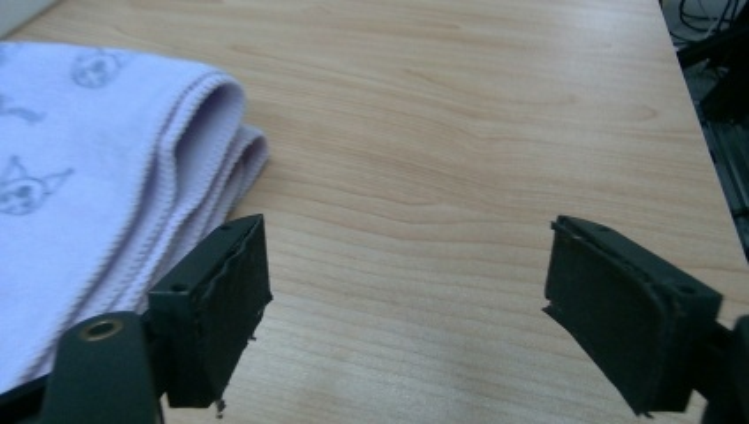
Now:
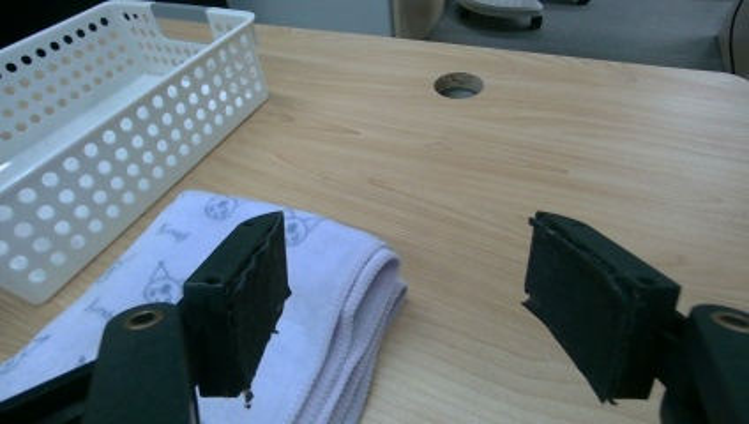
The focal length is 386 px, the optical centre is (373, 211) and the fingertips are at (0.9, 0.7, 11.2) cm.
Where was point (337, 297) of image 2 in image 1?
[150, 131]
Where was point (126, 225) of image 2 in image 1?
out of view
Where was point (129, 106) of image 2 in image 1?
out of view
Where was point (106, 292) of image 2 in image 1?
out of view
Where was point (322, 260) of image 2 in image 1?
[135, 95]
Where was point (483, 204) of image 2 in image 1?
[366, 61]
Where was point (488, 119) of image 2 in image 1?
out of view
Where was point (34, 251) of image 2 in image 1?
out of view
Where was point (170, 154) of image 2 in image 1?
out of view
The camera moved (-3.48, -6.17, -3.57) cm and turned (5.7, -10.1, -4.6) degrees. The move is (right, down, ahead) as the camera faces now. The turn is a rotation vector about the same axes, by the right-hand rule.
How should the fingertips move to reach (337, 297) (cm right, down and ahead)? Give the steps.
Match in image 1: (150, 131)
Lens distortion: small
Corrected for the turn = (150, 131) rotated by (-5.7, 10.1, 4.6) degrees = (241, 162)
Parallax in y = 162 − 297 = -135 px
Pixels from centre = 162 − 211 = -49 px
Depth = (focal length × move down − pixels from centre × move ahead) / parallax = (386 × (-6.17) − (-49) × (-3.57)) / (-135) = (-2381.62 − 174.93) / (-135) = -2556.55 / (-135) = 18.9 cm
Right of the camera = (x − centre x) × depth / focal length = (337 − 373) × 18.9 / 386 = -1.8 cm
Down from the camera = (y − centre y) × depth / focal length = (297 − 211) × 18.9 / 386 = 4.2 cm
Offset = (right, down, depth) − fingertips = (-1.8, 4.2, 18.9) − (0.9, 0.7, 11.2) = (-2.7, 3.5, 7.7) cm
Would closing now pinch that exact spot? no
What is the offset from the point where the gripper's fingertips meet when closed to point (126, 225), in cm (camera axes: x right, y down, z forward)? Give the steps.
Match in image 1: out of view, so can't triangulate
Depth ≈ 29.0 cm
Right of the camera ≈ -18.8 cm
Down from the camera ≈ 1.0 cm
Offset = (right, down, depth) − fingertips = (-18.8, 1.0, 29.0) − (0.9, 0.7, 11.2) = (-19.7, 0.3, 17.8) cm
Would closing now pinch that exact spot? no
